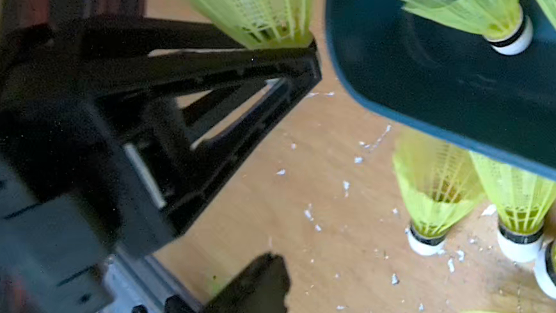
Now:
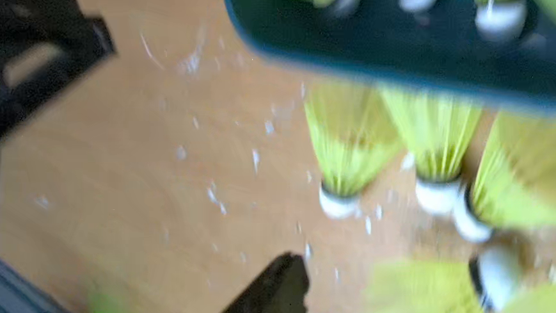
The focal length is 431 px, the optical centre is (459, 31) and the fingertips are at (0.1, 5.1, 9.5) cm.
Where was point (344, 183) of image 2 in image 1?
[430, 229]
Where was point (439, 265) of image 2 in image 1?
out of view
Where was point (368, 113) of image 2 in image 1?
[452, 160]
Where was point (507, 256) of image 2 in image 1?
out of view
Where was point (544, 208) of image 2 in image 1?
out of view
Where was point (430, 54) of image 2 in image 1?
[519, 109]
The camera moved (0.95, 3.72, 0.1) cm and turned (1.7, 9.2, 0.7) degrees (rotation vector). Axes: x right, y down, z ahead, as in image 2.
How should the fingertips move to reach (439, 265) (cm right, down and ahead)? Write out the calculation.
Match in image 1: out of view, so can't triangulate
Depth ≈ 23.9 cm
Right of the camera ≈ -1.1 cm
Down from the camera ≈ 12.2 cm
Offset = (right, down, depth) − fingertips = (-1.1, 12.2, 23.9) − (0.1, 5.1, 9.5) = (-1.2, 7.1, 14.4) cm
Between the fingers? no
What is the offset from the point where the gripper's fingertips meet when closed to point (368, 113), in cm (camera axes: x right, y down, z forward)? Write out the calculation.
Match in image 1: (452, 160)
Lens distortion: small
With the camera's turn undone = (452, 160) rotated by (-1.7, -9.2, -0.7) degrees = (383, 177)
Shift in y = 177 − 113 = 64 px
Pixels from centre = 177 − 31 = 146 px
Depth = (focal length × move down − pixels from centre × move ahead) / shift = (431 × 3.72 − 146 × 0.1) / 64 = (1603.32 − 14.6) / 64 = 1588.72 / 64 = 24.8 cm
Right of the camera ≈ -5.3 cm
Down from the camera ≈ 4.4 cm
Offset = (right, down, depth) − fingertips = (-5.3, 4.4, 24.8) − (0.1, 5.1, 9.5) = (-5.4, -0.7, 15.3) cm
Between the fingers? no
